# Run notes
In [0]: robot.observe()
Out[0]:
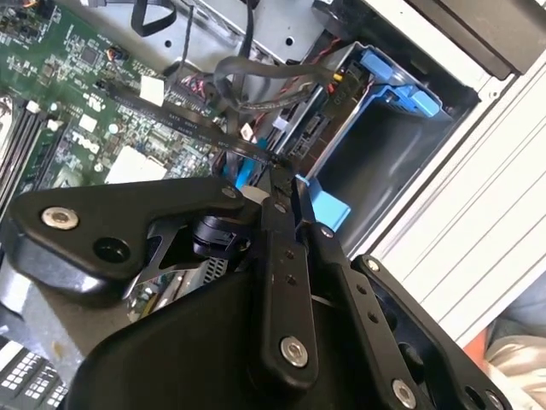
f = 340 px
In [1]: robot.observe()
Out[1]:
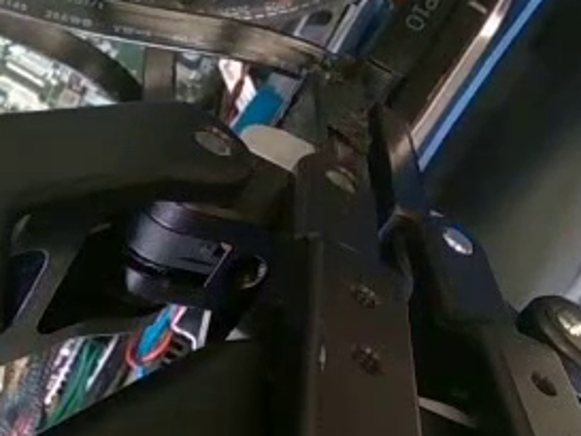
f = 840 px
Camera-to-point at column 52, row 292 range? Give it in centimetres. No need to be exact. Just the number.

10

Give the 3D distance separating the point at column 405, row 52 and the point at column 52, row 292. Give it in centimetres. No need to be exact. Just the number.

8

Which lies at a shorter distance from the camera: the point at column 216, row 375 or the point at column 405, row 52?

point at column 216, row 375

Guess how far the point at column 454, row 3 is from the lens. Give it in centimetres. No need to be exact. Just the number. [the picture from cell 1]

15

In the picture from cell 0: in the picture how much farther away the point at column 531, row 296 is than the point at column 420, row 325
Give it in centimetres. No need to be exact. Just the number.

55

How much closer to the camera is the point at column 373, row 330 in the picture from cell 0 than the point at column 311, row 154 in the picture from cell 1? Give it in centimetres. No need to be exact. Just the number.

5

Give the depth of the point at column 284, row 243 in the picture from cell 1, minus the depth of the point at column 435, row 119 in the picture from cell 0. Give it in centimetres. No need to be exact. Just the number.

-9

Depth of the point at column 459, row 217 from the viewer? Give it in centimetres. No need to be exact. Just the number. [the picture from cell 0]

37

